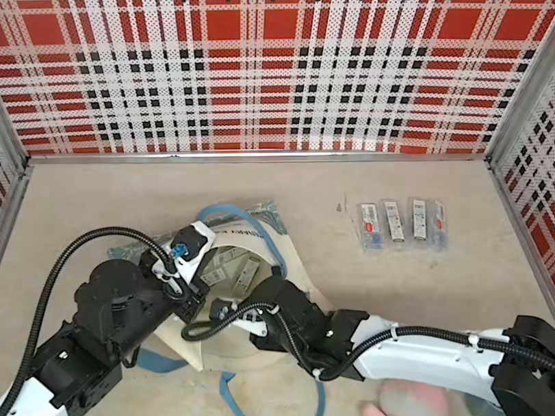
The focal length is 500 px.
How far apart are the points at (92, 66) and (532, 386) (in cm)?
97.2
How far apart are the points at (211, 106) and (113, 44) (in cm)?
26.3
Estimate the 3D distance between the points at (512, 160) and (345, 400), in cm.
74.5
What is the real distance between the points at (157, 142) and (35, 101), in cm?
30.0
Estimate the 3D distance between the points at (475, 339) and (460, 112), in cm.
82.8
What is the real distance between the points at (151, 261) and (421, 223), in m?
0.674
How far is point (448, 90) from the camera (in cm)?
113.9
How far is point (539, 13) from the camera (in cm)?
98.5
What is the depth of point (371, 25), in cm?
101.9
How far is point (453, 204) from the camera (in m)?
1.115
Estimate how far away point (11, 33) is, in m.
1.014
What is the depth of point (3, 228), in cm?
116.0
